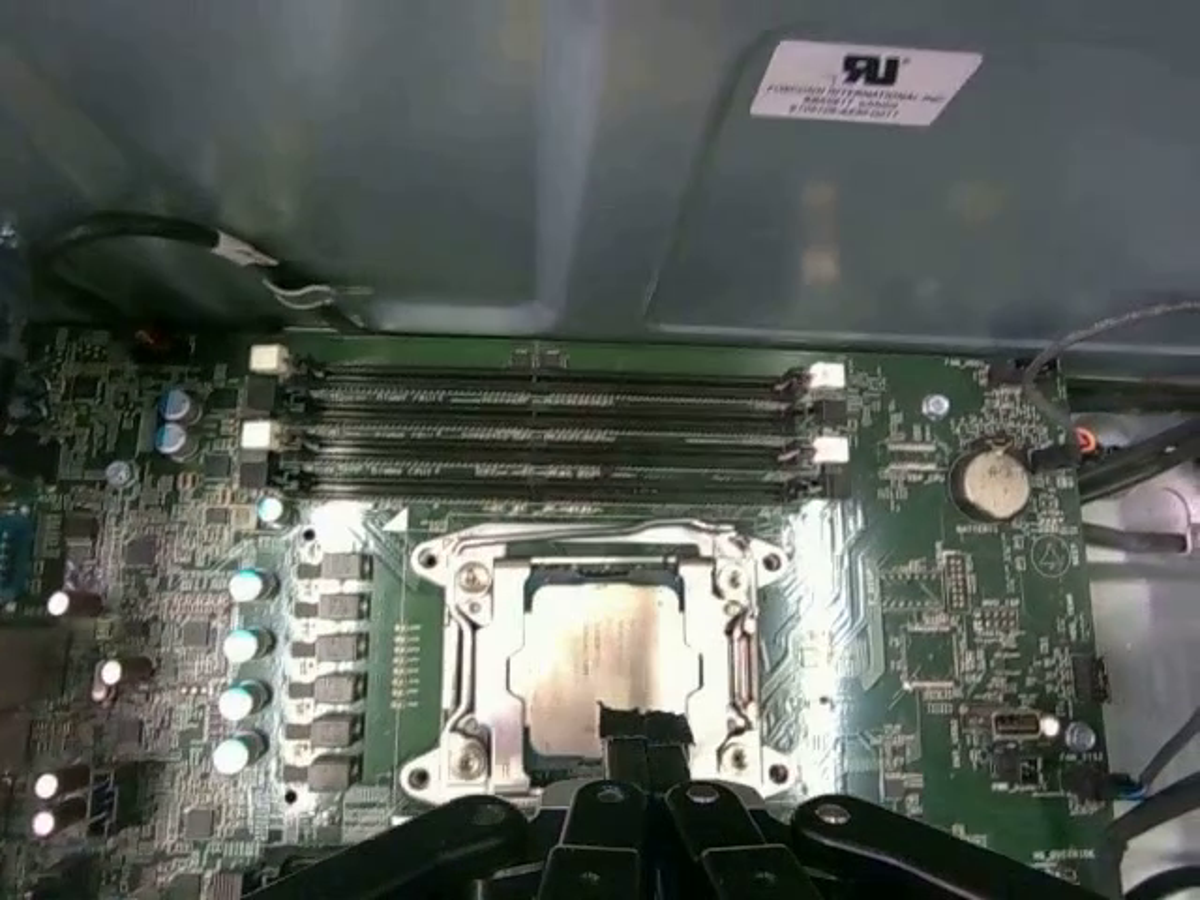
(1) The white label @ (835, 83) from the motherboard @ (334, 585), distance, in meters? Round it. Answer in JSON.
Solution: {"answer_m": 0.16}
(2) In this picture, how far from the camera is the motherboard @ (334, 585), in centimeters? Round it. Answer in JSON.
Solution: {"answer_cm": 20}
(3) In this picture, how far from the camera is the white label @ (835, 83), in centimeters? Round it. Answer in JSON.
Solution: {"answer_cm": 11}
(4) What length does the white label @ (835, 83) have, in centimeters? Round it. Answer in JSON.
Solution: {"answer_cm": 3}
